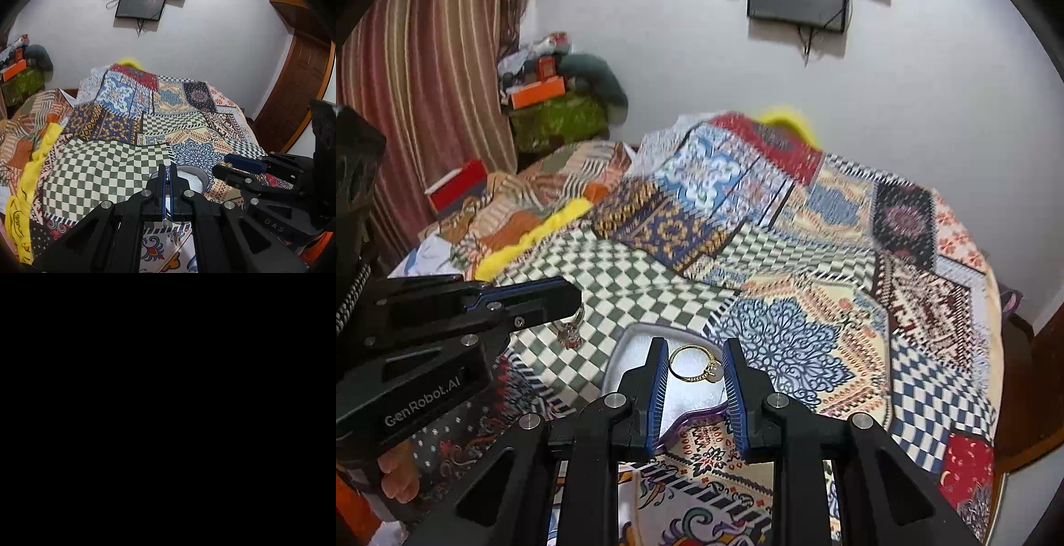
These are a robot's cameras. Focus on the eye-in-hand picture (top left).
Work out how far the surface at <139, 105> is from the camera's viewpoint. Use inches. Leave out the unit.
16.9
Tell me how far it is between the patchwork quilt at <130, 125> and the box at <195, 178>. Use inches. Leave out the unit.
9.5
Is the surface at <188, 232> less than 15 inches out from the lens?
Yes.
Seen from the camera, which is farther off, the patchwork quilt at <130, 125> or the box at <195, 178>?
patchwork quilt
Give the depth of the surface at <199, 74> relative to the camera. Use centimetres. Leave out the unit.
132.2
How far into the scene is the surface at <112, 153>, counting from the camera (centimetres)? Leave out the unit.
24.5
